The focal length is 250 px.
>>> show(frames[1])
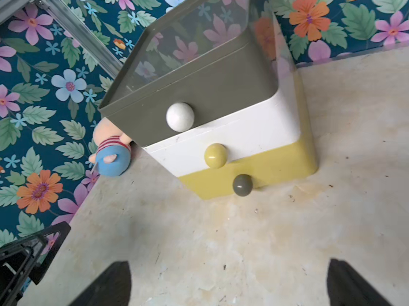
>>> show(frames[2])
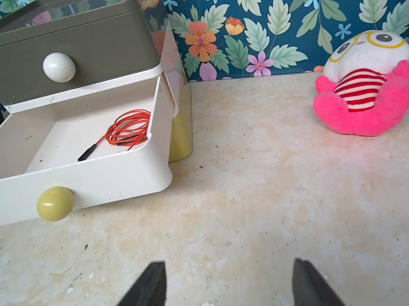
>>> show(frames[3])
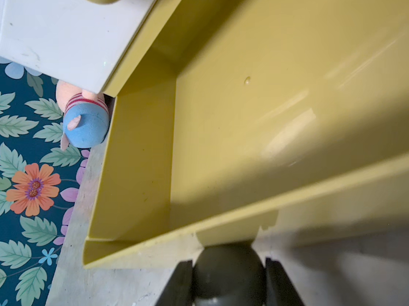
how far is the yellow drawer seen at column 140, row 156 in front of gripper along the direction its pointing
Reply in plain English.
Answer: Approx. 100 millimeters.
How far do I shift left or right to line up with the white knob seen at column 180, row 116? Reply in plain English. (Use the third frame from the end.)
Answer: Maybe 44 millimeters to the left.
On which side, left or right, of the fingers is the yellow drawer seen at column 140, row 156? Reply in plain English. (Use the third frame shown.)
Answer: Left, judging by the image.
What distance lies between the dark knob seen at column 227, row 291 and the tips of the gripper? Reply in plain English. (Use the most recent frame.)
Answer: Around 15 millimeters, I'd say.
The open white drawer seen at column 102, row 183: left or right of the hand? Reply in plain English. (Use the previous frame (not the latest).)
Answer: Left, no doubt.
